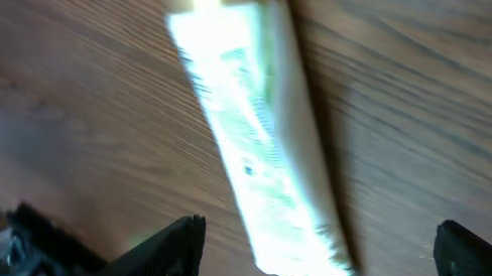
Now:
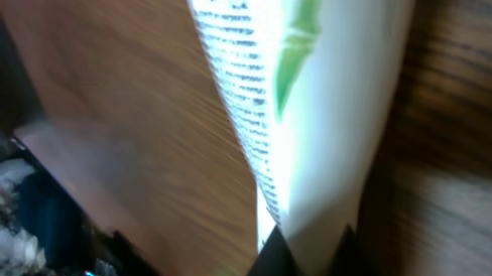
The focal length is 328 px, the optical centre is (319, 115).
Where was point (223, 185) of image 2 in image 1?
[154, 137]
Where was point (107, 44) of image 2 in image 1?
[43, 20]
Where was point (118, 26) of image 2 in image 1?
[59, 6]
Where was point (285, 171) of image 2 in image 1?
[208, 99]
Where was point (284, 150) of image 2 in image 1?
[208, 88]
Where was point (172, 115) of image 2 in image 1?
[110, 81]
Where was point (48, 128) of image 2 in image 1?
out of view
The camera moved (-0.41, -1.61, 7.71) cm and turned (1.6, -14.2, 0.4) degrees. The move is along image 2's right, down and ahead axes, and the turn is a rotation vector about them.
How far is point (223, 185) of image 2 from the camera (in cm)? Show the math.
Same point in image 1: (154, 137)
Lens distortion: small
Corrected for the turn = (154, 137) rotated by (-1.6, 14.2, -0.4) degrees = (246, 145)
Parallax in y = 145 − 185 = -40 px
Pixels from centre = 145 − 115 = 30 px
Depth = (focal length × move down − pixels from centre × move ahead) / parallax = (328 × (-1.61) − 30 × 7.71) / (-40) = (-528.08 − 231.3) / (-40) = -759.38 / (-40) = 19.0 cm
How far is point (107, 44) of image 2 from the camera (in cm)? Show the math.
Same point in image 1: (43, 20)
Lens distortion: small
Corrected for the turn = (43, 20) rotated by (-1.6, 14.2, -0.4) degrees = (161, 45)
Parallax in x = 161 − 107 = 54 px
Pixels from centre = 161 − 319 = -158 px
Depth = (focal length × move right − pixels from centre × move ahead) / parallax = (328 × (-0.41) − (-158) × 7.71) / 54 = (-134.48 − (-1218.18)) / 54 = 1083.7 / 54 = 20.1 cm
